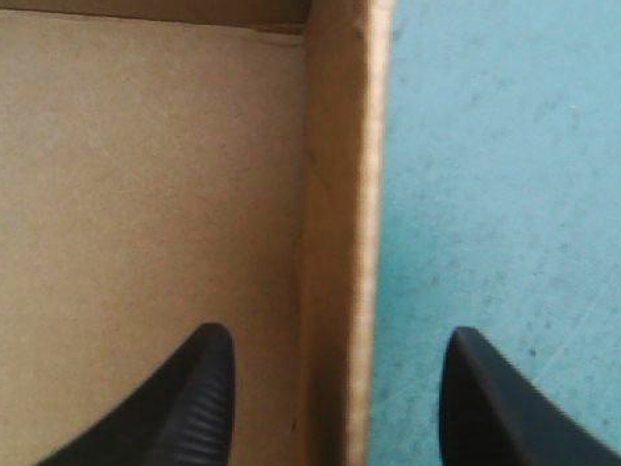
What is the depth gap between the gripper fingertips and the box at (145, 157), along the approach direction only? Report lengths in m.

Approx. 0.077 m.

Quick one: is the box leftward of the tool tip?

Yep.

